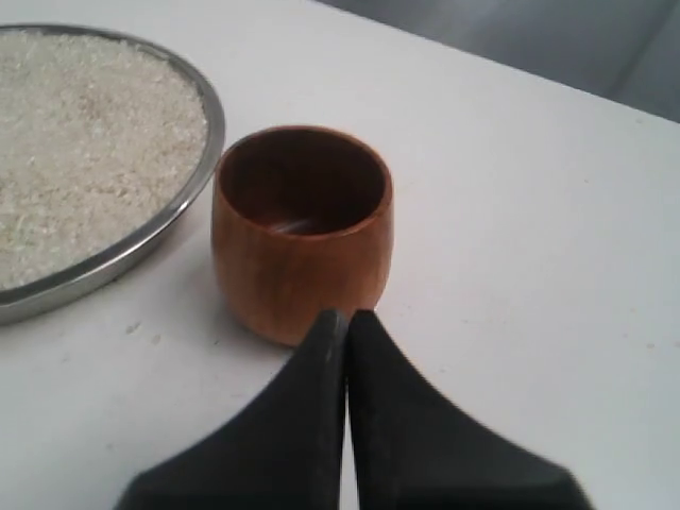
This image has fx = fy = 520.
What's the distance between the surface at (222, 118) and the surface at (270, 352)? 13.0 cm.
Identify the one closer to the camera: the surface at (380, 257) or the surface at (222, 118). The surface at (380, 257).
Looking at this photo, what's the depth of the surface at (542, 67)? 61.3 cm.
What's the camera depth reading for the surface at (231, 367)? 22.3 cm.
